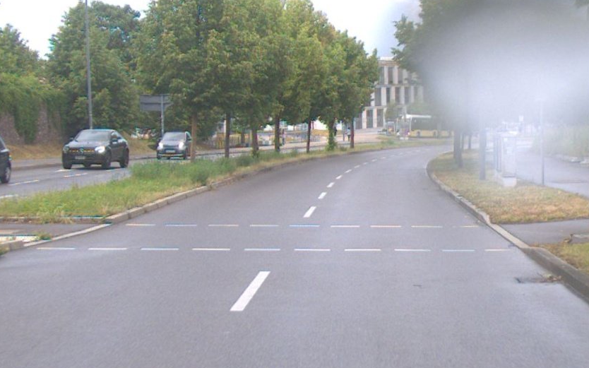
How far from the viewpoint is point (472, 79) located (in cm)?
4300

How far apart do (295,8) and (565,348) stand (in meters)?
47.3

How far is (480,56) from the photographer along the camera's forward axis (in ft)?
139

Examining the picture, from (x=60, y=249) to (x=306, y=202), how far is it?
10756 millimetres

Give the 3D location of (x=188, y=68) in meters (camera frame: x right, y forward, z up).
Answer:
(-3.44, 37.48, 3.57)

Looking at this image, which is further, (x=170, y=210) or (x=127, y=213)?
(x=170, y=210)

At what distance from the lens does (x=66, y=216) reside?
2046 cm

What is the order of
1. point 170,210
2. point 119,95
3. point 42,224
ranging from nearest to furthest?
1. point 42,224
2. point 170,210
3. point 119,95

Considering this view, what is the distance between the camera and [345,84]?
71316mm

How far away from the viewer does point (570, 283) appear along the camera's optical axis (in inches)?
462

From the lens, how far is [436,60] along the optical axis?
43.4 m

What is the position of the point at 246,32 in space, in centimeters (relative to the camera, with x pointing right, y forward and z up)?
(-185, 4414, 557)

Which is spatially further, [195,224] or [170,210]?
[170,210]

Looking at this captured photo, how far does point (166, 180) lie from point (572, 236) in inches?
701

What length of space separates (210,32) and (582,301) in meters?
29.5

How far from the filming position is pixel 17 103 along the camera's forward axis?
62.4m

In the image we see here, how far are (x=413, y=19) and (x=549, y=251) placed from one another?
108ft

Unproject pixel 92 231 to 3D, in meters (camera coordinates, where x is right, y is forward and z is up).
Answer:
(-3.21, 18.70, -0.71)

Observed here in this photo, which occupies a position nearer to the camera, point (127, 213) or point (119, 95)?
point (127, 213)

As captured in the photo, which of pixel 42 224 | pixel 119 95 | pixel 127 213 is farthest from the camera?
pixel 119 95

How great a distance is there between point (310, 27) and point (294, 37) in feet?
3.06

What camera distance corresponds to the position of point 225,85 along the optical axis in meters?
38.1

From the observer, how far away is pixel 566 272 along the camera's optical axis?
12.3m
